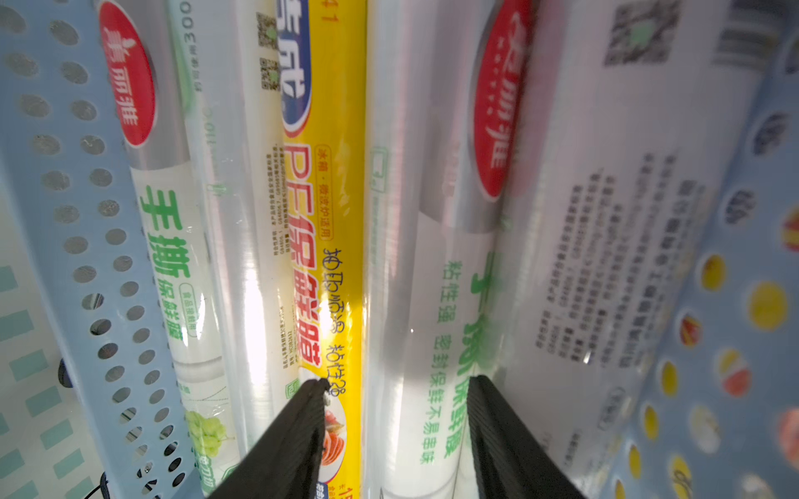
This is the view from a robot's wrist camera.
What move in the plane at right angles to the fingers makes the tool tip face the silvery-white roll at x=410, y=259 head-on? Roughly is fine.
Right by 5 millimetres, then up by 45 millimetres

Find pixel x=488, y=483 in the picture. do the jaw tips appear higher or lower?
Higher

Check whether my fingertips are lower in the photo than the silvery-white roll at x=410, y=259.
Yes

